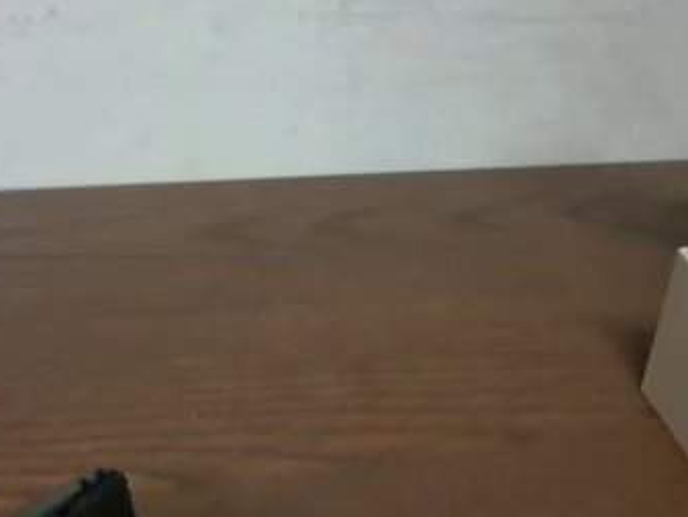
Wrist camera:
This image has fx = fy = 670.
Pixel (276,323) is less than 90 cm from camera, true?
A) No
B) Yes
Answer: B
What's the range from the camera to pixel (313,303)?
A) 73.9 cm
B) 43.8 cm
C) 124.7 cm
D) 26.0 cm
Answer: B
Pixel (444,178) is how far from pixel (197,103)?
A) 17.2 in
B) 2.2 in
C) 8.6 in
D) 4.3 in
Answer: C
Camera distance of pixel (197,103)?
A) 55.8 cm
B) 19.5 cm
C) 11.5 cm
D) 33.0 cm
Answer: A
